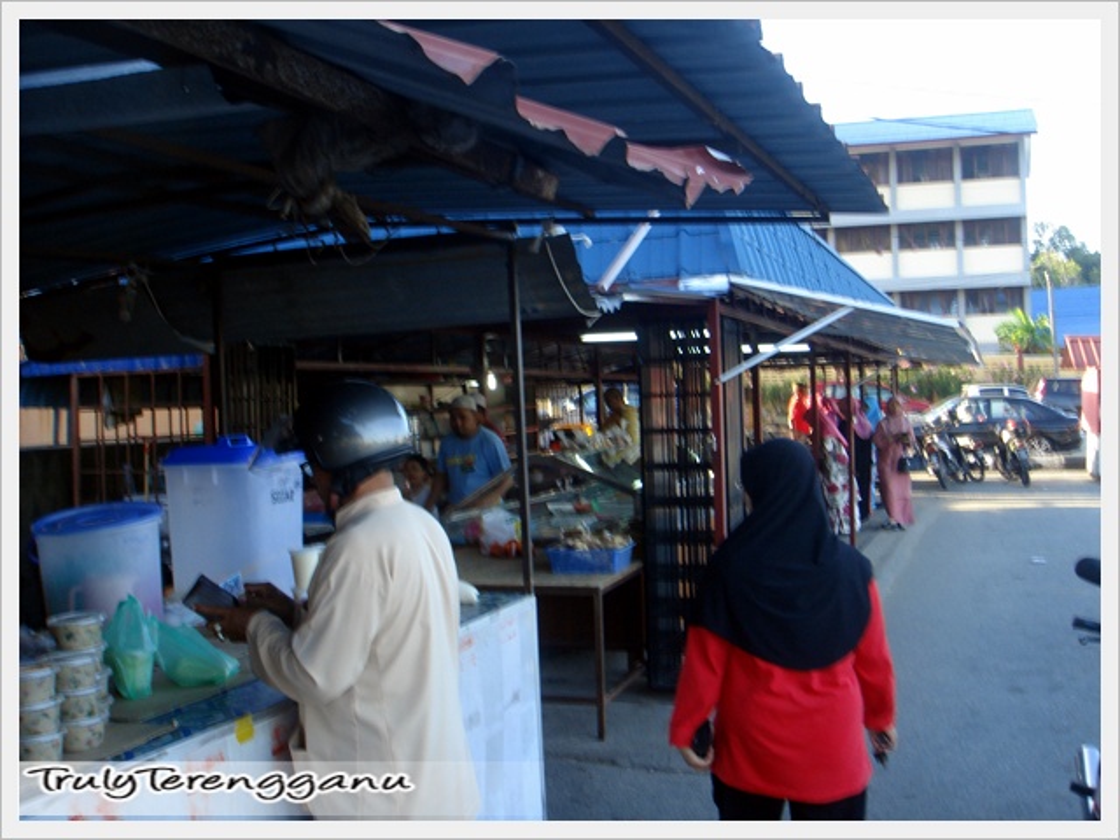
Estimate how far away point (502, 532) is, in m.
6.55
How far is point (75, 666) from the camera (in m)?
2.48
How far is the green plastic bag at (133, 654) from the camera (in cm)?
280.3
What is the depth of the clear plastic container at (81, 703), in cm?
246.9
